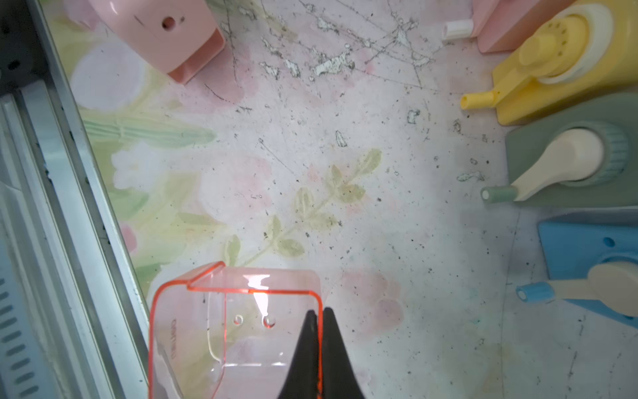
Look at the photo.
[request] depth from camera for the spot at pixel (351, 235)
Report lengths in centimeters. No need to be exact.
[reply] About 19 cm.
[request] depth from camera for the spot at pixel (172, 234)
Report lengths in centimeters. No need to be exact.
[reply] About 19 cm.
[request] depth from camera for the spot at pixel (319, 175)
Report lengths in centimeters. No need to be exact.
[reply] About 19 cm.
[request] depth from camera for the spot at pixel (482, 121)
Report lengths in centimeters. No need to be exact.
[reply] About 19 cm.
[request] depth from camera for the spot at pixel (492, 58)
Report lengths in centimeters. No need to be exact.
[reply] About 19 cm.
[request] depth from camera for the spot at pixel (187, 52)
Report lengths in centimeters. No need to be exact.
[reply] About 16 cm.
